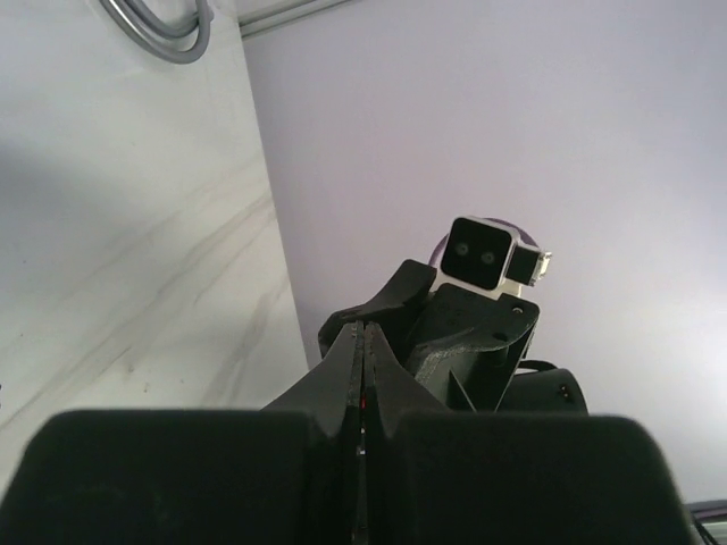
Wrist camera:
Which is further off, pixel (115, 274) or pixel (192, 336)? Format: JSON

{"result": "pixel (192, 336)"}

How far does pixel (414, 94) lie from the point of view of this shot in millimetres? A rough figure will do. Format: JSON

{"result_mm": 720}

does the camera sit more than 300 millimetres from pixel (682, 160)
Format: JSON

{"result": true}

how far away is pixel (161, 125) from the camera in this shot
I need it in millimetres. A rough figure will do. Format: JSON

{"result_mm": 463}

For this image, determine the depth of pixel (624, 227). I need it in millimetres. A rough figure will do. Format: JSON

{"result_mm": 685}

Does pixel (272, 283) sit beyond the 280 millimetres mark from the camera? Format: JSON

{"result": true}

